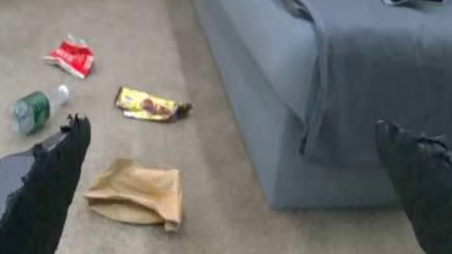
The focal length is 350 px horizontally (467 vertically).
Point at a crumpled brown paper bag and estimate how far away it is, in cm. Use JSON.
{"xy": [135, 194], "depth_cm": 64.8}
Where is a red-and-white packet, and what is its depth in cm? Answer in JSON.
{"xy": [71, 56], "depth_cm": 109.8}
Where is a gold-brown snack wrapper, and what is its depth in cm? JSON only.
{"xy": [150, 105], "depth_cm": 93.1}
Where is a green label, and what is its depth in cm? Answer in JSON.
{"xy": [35, 110], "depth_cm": 79.3}
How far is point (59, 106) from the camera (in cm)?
90.0
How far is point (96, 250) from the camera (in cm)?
60.4
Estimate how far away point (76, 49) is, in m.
1.086
